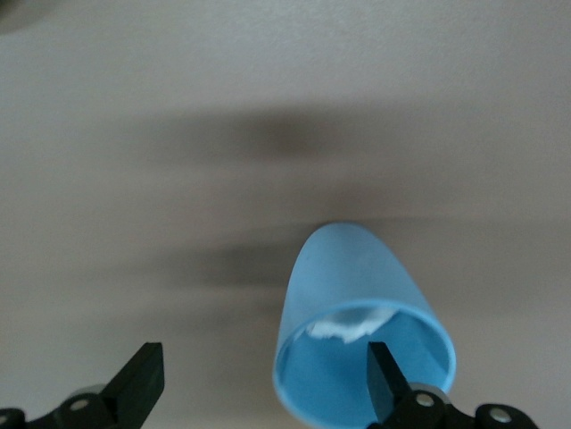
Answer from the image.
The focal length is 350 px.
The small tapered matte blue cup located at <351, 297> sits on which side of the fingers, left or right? right
